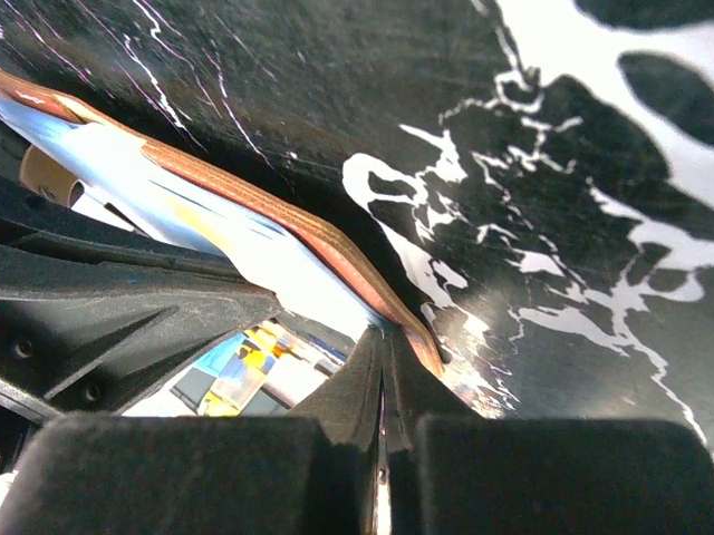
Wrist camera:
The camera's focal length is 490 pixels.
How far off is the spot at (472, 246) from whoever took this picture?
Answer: 7.5 cm.
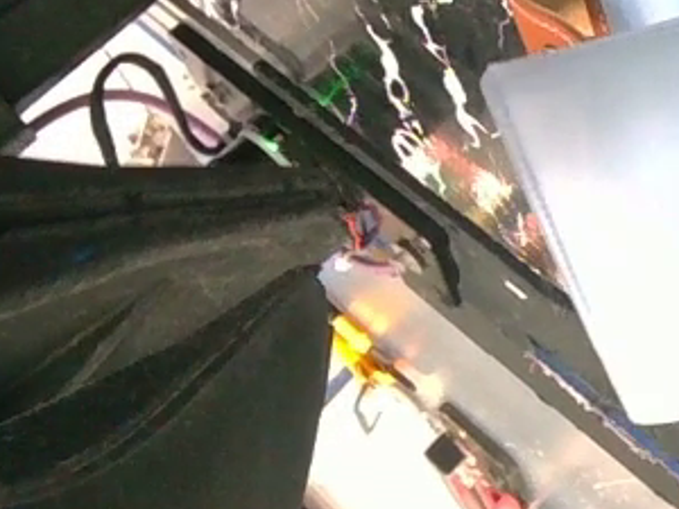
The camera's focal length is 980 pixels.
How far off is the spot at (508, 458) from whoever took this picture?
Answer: 71.2 cm.
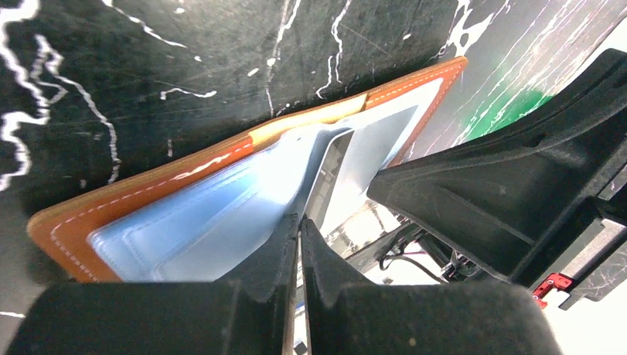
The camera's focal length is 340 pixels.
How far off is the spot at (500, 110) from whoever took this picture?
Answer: 27.6 cm.
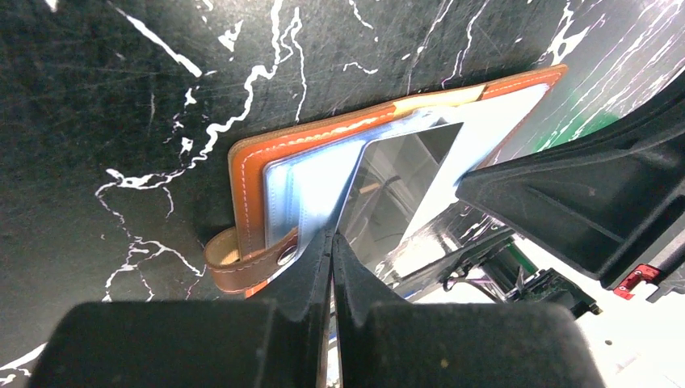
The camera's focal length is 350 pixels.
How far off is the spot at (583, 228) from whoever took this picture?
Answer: 17.3 cm.
